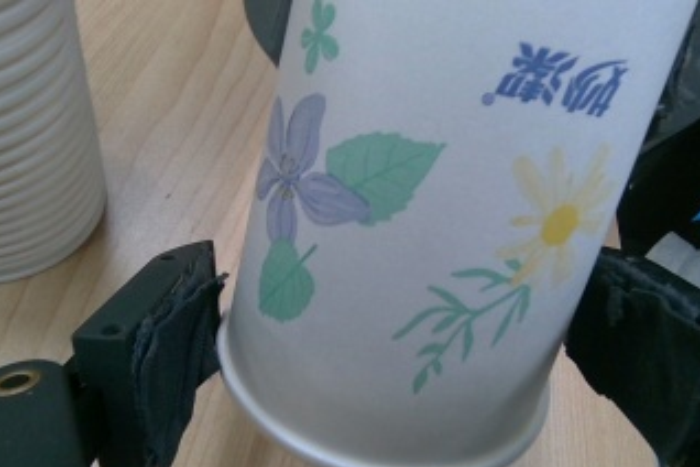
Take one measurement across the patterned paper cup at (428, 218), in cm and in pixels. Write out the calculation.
Physical span ~ 4.9 cm
Edges: (258, 180), (593, 255)
Span in the image = sqrt((593 - 258)**2 + (255 - 180)**2) = 343 px
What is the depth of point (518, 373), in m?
0.071
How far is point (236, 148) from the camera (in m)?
0.208
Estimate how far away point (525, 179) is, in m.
0.057
